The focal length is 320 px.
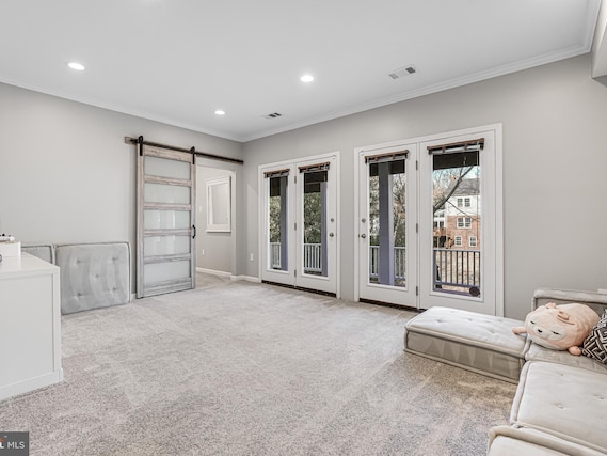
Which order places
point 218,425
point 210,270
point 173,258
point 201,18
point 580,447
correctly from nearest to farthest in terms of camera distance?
point 580,447 → point 218,425 → point 201,18 → point 173,258 → point 210,270

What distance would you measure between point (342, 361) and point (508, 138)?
282 cm

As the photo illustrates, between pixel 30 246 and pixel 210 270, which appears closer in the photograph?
pixel 30 246

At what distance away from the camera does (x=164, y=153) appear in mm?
4835

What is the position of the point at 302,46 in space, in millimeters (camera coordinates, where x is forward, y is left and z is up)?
(2932, 14, 1677)

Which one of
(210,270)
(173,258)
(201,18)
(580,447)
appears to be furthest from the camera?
(210,270)

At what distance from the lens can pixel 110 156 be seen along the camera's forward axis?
433 cm

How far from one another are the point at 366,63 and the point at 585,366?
3.02 meters

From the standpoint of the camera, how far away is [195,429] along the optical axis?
166 cm

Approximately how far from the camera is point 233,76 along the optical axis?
355cm

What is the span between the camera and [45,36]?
272 cm

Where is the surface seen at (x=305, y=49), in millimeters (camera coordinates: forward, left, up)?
(2988, -16, 1678)

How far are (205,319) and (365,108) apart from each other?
341 centimetres

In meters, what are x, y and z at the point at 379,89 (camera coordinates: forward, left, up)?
(3.88, -0.92, 1.69)

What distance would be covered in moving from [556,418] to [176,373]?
2196mm

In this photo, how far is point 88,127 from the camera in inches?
162

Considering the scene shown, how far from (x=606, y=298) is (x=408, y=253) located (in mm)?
1865

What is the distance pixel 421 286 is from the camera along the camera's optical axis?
3921 millimetres

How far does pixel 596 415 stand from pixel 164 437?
1.93 meters

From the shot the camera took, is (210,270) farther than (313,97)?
Yes

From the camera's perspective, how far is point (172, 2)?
2.33m

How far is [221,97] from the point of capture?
414 centimetres

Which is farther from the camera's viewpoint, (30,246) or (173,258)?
(173,258)
